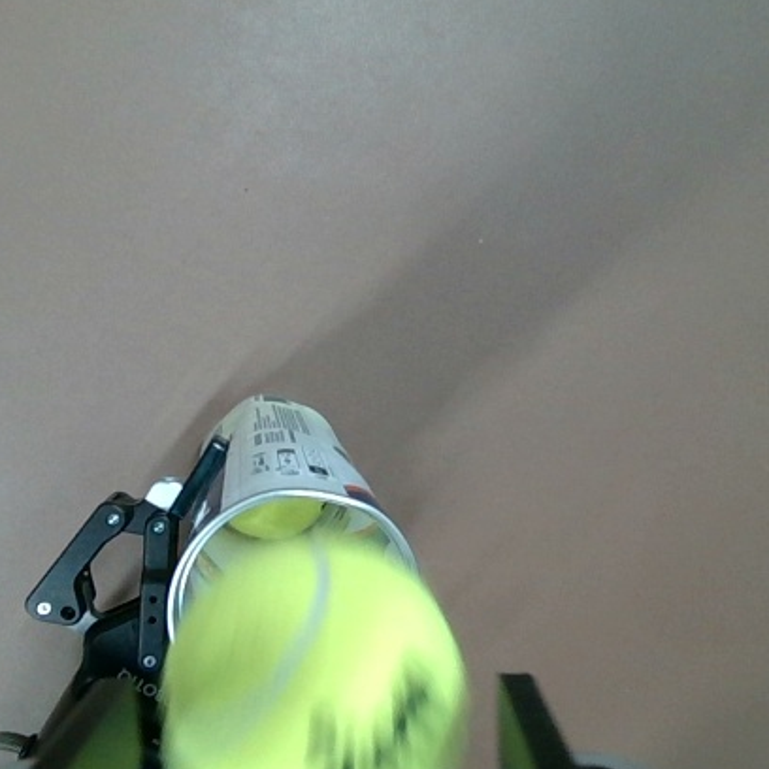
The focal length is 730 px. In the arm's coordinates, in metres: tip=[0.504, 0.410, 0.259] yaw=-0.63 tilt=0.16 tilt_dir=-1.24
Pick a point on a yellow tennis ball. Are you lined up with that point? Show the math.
Yellow tennis ball: pixel (317, 705)
Spot straight below the gripper: (318, 698)
Gap right in the picture: about 0.000 m
Gap up in the picture: about 0.004 m
Picture right, in the arm's axes = (cos(yaw), sin(yaw)) = (cos(-0.63), sin(-0.63)) = (0.808, -0.589)
Picture up, in the arm's axes = (-sin(yaw), cos(yaw)) = (0.589, 0.808)
Move = gap right * picture right + gap up * picture up = 0.000 * (0.808, -0.589) + 0.004 * (0.589, 0.808) = (0.002, 0.003) m
Goal = tip + move = (0.504, 0.410) + (0.002, 0.003) = (0.506, 0.413) m
Length of the move = sqrt(0.002^2 + 0.003^2) = 0.004 m
Lined up (within 0.02 m)? 0.004 < 0.02, so yes
